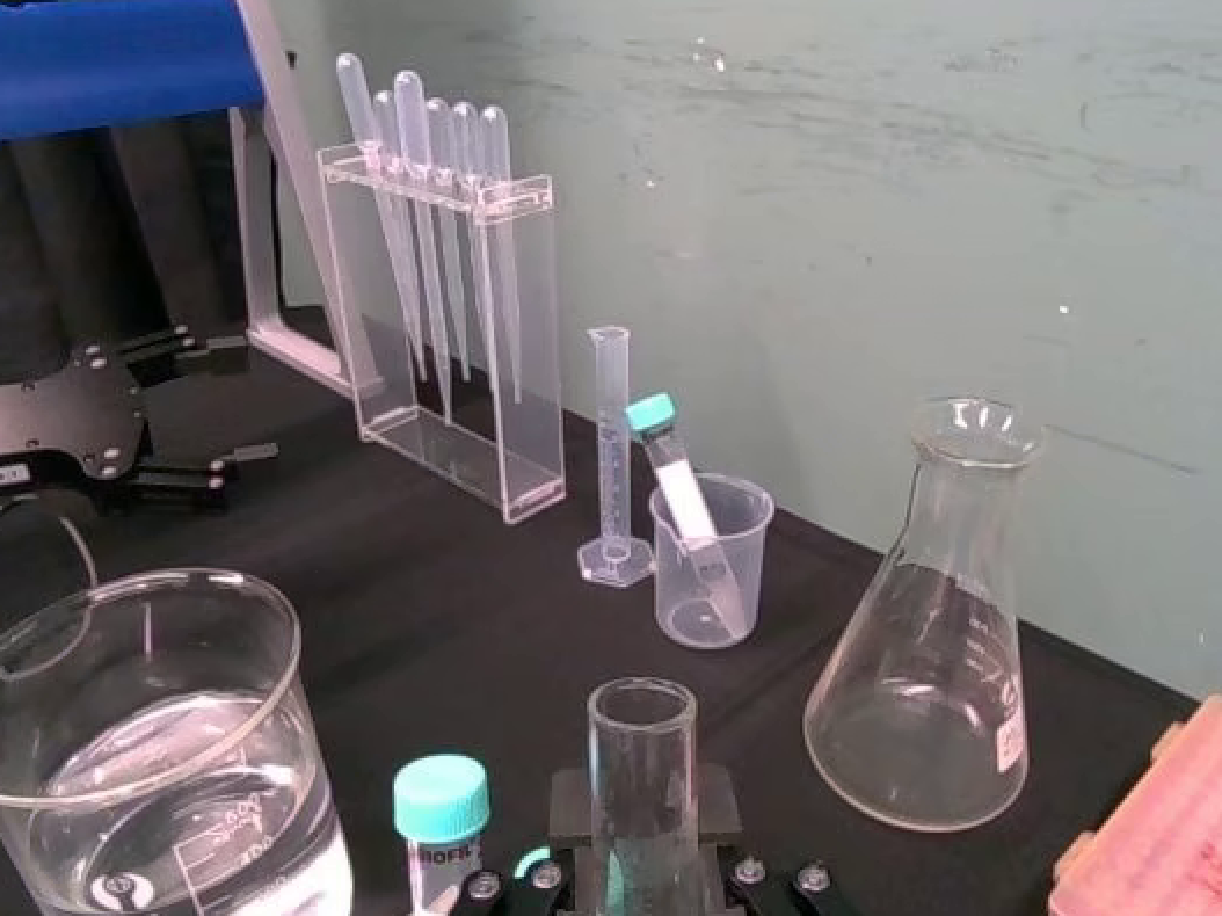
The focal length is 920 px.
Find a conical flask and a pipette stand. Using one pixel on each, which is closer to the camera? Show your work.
Conical flask: pixel (914, 715), depth: about 32.2 cm
Pipette stand: pixel (527, 467), depth: about 51.5 cm
Compare the depths: 32.2 < 51.5
Closer: conical flask
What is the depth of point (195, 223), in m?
0.856
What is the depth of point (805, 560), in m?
0.481
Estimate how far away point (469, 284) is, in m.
0.516
